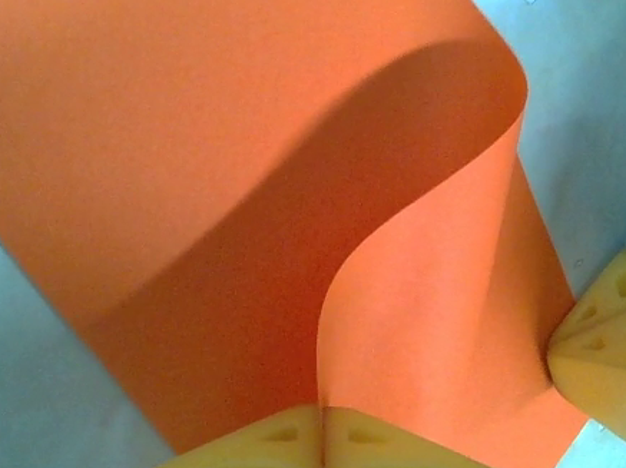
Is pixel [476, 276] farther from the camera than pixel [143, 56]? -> Yes.
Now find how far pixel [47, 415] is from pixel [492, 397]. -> 0.097 metres.
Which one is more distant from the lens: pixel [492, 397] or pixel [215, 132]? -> Pixel [492, 397].
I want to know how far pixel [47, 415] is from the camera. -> 0.085 metres.
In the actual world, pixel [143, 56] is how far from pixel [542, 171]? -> 0.097 metres.
